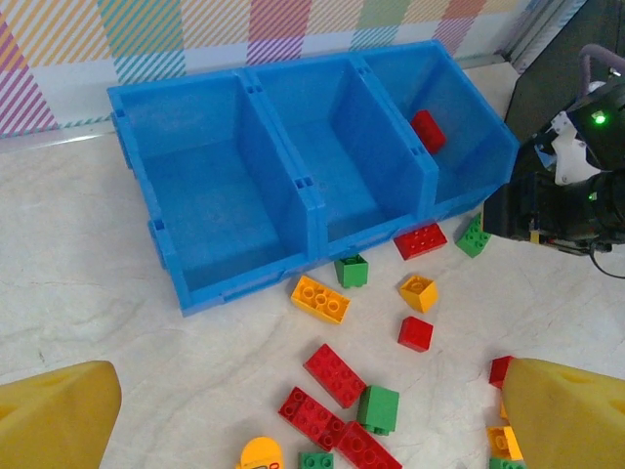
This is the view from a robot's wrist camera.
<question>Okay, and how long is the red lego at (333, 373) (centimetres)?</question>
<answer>It comes to about 6.5 cm.</answer>
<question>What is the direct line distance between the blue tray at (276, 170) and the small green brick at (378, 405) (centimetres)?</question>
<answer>I get 27.0 cm.</answer>
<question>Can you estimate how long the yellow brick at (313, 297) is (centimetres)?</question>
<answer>It measures roughly 6.4 cm.</answer>
